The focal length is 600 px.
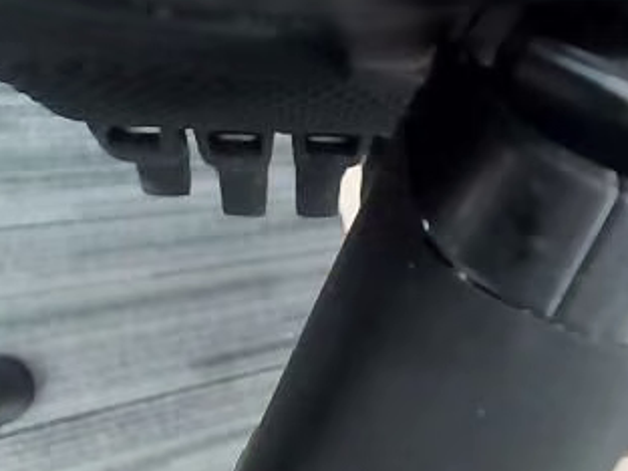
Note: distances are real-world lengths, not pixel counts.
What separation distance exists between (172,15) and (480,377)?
4.0cm

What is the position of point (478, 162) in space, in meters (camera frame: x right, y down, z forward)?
(0.014, -0.006, 0.053)

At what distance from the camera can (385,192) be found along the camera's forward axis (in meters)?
0.06

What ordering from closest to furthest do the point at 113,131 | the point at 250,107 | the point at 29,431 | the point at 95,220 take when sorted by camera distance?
the point at 250,107 < the point at 113,131 < the point at 29,431 < the point at 95,220

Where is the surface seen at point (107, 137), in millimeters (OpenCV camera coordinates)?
(-37, -17, 111)

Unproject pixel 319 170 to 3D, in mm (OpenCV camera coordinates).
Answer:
(1, -13, 125)

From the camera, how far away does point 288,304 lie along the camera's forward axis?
2.257 feet

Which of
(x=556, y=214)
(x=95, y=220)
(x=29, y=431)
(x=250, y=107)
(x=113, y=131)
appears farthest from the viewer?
(x=95, y=220)

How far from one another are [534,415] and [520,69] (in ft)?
0.10

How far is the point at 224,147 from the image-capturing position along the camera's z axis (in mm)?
123

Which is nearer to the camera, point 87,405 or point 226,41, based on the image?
point 226,41

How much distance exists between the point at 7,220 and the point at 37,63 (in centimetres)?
58.2

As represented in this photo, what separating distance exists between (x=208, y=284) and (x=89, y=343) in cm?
13.3

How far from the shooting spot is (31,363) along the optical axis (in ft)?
1.84

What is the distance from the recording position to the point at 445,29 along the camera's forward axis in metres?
0.05

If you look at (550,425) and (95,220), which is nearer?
(550,425)

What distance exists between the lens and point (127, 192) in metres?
0.64

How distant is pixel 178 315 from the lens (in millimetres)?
630

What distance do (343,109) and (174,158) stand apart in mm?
62

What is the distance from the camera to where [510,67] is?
5.5 cm

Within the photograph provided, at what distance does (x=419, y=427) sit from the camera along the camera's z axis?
0.180 ft

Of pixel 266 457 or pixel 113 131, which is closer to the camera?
pixel 266 457

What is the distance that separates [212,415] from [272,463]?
59.2 centimetres
